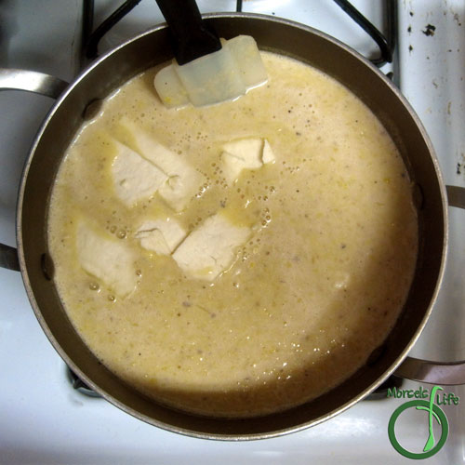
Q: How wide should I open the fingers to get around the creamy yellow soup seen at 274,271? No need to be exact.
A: Probably around 205 mm.
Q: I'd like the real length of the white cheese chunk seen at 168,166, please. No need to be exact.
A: Probably 58 mm.
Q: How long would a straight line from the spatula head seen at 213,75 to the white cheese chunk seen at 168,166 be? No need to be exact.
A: roughly 56 mm
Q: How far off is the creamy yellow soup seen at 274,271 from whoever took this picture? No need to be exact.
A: I'd estimate 432 mm.
